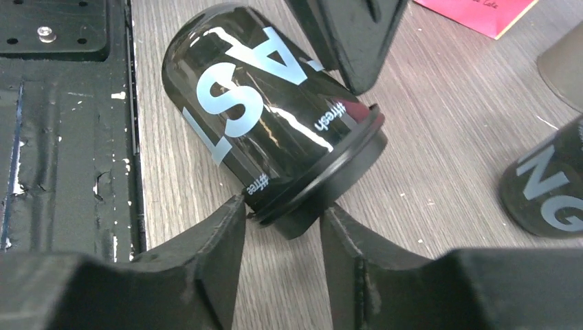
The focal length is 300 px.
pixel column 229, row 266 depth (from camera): 107 millimeters
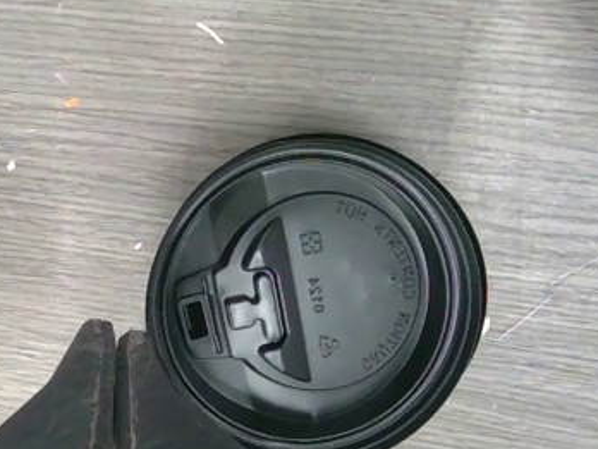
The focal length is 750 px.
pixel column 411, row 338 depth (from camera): 230 millimeters
